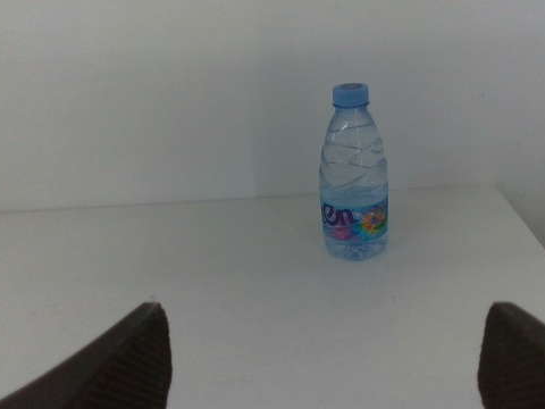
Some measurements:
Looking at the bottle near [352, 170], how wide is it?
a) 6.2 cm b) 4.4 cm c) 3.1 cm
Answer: a) 6.2 cm
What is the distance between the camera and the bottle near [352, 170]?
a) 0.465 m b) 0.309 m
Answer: a) 0.465 m
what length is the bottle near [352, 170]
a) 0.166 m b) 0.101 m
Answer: a) 0.166 m
